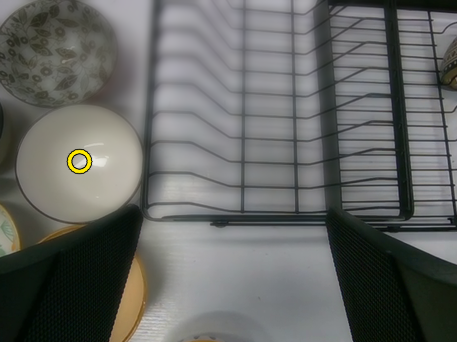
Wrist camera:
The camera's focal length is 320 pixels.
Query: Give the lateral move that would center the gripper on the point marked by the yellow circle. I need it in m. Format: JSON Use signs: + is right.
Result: {"right_m": -0.177}
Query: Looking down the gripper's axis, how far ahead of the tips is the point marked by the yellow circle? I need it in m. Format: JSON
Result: {"answer_m": 0.150}
